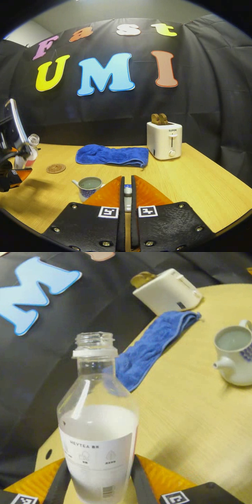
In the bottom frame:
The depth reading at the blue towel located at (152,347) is 0.421 m.
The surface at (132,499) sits 0.159 m from the camera.
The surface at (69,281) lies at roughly 0.445 m from the camera.
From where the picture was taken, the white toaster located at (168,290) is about 0.398 m away.
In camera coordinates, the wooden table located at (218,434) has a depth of 0.166 m.
